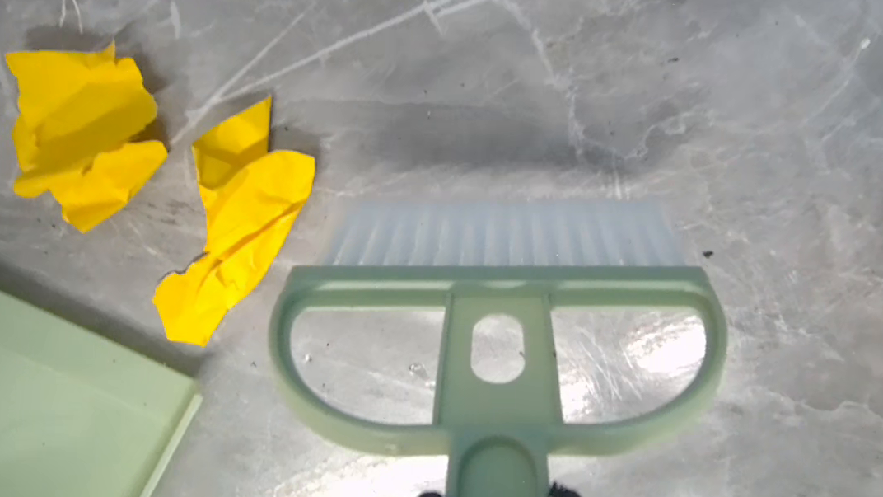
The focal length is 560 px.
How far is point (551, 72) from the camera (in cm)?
18.7
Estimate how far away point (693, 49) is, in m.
0.185
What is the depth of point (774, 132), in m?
0.188
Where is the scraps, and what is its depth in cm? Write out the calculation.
Location: (239, 230)
Endpoints: (204, 346), (269, 112)
Size in the image = sqrt((269 - 204)^2 + (346 - 112)^2) = 243 px
Actual size ≈ 8.5 cm
Distance = focal length * actual size / size in the image = 560 * 8.5 / 243 = 19.6 cm
